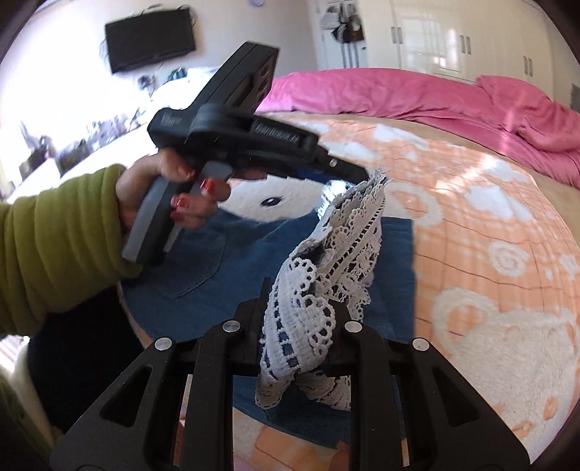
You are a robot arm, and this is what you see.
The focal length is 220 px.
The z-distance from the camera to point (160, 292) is 21.0 cm.
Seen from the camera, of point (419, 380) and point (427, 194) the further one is point (427, 194).
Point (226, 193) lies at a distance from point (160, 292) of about 13.9 cm.
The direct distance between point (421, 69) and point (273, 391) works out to 285.5 cm.
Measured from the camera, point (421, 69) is 165.8 cm away.
